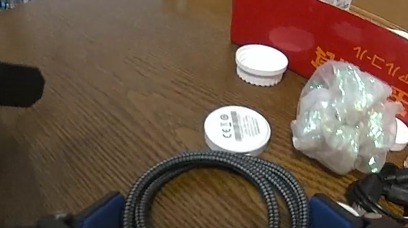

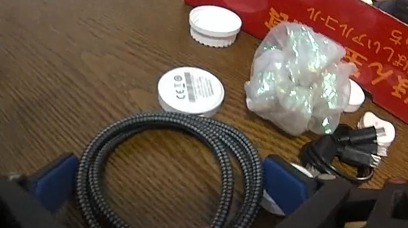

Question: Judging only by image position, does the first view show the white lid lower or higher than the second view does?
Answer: lower

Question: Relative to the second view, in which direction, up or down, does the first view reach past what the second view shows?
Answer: up

